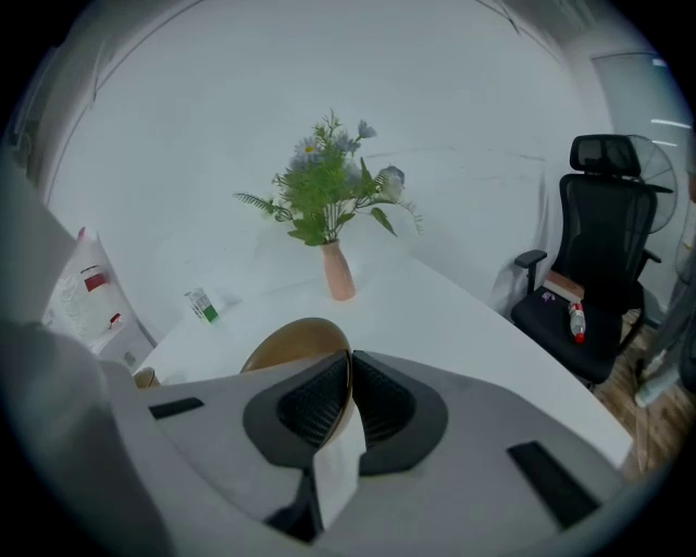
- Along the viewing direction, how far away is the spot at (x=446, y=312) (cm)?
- 25.4 centimeters
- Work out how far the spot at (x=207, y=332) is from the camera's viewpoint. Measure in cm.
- 35.8 centimeters
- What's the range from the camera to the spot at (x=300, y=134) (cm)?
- 34.7 centimeters
